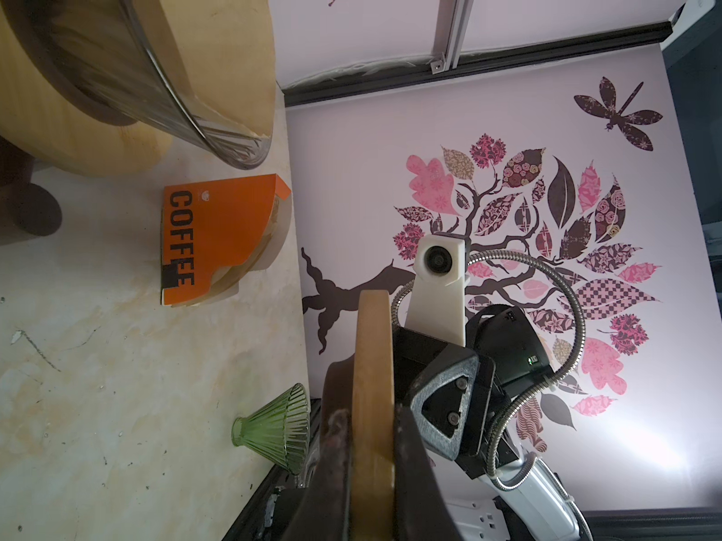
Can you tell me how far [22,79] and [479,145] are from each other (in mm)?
801

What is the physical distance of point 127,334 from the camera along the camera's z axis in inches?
9.97

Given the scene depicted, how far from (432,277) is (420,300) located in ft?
0.077

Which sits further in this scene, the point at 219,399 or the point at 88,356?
the point at 219,399

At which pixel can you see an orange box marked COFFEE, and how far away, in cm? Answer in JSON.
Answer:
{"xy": [215, 239], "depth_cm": 29.5}

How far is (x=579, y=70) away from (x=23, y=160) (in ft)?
3.304

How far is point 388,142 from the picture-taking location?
77.2cm

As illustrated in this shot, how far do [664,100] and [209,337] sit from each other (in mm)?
1074

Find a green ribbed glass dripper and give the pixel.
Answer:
[277,429]

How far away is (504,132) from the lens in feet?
2.419

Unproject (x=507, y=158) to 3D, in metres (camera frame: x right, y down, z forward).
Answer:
(0.366, -0.262, 0.732)

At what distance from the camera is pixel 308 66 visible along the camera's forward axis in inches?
28.77

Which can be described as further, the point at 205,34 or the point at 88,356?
the point at 88,356

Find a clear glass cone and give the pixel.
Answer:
[155,79]

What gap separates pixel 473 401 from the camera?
219 mm

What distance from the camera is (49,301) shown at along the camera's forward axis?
0.655 feet

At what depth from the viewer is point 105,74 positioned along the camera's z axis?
3.99 inches

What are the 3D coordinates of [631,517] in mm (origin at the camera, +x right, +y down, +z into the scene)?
(566, 483, 638)

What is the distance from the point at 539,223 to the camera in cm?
71.4

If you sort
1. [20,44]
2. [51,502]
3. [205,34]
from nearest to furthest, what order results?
1. [20,44]
2. [205,34]
3. [51,502]
